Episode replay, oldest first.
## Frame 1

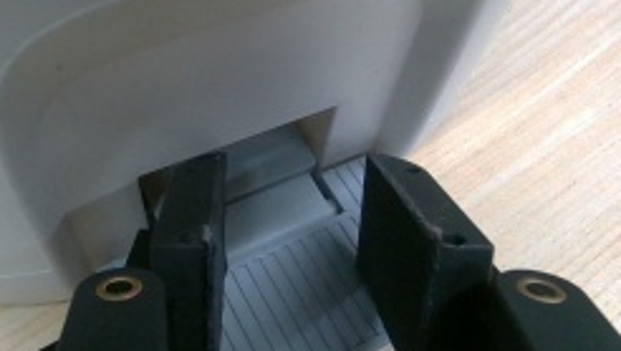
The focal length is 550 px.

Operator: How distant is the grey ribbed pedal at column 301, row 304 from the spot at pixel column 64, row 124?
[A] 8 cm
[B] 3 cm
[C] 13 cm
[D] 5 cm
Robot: D
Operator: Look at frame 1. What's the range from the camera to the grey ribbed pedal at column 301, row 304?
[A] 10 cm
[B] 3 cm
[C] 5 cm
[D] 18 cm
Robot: A
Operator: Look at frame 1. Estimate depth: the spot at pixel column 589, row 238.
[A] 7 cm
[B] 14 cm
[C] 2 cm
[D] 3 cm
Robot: B
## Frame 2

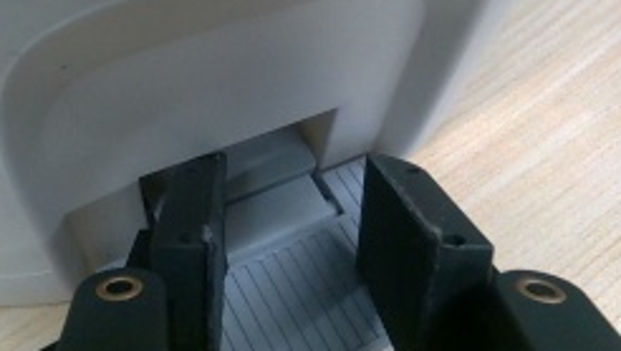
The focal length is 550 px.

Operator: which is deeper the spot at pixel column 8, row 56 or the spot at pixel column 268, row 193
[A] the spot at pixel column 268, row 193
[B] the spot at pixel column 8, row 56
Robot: A
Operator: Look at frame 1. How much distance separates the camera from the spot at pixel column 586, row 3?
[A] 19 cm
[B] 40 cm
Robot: A
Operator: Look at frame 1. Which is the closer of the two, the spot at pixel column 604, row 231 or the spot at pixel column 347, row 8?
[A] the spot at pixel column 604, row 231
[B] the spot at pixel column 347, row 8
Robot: B
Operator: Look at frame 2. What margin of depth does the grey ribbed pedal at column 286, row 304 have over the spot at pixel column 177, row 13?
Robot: 3 cm.
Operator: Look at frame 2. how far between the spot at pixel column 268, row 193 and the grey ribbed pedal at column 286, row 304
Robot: 2 cm.
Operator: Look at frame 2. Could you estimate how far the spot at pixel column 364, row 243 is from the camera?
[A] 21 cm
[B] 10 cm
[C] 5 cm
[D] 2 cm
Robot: B
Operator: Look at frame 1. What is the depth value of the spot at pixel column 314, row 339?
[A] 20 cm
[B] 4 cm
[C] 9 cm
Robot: C
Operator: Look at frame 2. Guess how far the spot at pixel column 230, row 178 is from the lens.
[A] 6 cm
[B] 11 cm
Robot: B
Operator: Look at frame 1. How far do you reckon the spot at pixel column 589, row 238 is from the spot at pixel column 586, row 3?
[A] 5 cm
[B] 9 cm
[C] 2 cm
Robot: B
